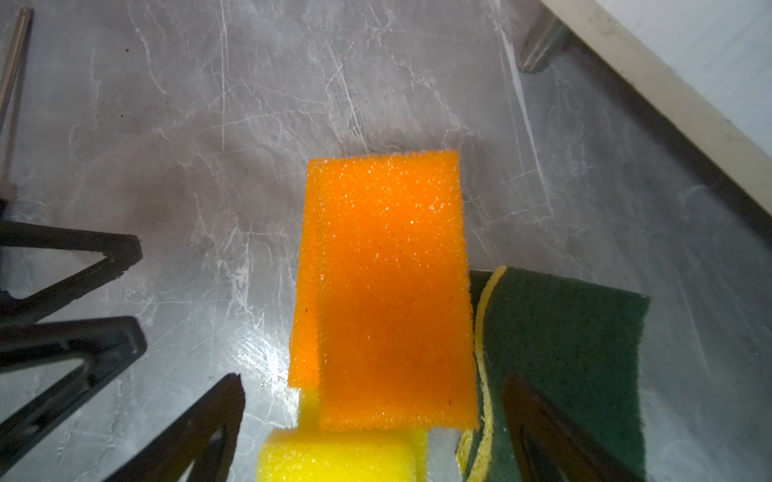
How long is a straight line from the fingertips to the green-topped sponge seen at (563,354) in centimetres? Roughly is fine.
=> 9 cm
